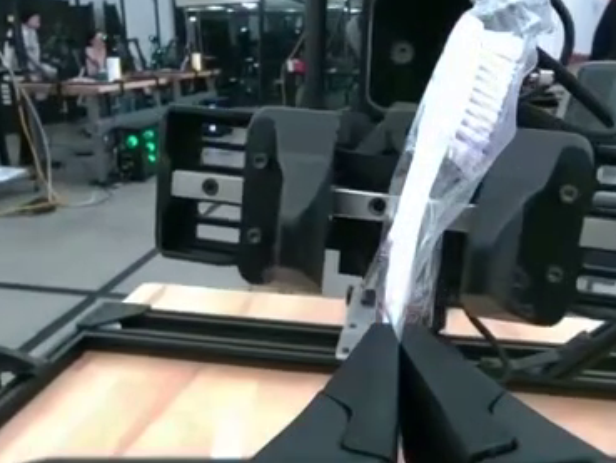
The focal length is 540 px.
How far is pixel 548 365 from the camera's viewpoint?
19.93 inches

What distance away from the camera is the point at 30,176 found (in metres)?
4.355

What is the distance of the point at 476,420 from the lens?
64 mm

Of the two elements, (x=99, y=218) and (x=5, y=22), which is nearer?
(x=99, y=218)

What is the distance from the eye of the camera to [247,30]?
4.867 m

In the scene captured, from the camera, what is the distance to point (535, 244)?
0.161 m

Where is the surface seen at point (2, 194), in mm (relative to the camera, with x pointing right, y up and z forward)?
(-2272, 270, 4160)

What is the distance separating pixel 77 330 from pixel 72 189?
4.129m

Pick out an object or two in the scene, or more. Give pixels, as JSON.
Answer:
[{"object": "clear wrapper", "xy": [444, 142]}]

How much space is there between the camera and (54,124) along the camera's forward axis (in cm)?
456.7

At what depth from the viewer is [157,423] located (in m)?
0.479

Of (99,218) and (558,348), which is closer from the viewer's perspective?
(558,348)

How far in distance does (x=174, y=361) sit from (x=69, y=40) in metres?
4.623

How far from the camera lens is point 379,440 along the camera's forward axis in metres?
0.061

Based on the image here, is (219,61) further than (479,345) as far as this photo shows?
Yes

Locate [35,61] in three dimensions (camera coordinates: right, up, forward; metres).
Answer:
(-2.075, 1.299, 4.281)

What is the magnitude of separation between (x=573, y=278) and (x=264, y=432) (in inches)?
14.37

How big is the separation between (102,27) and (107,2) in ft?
0.828
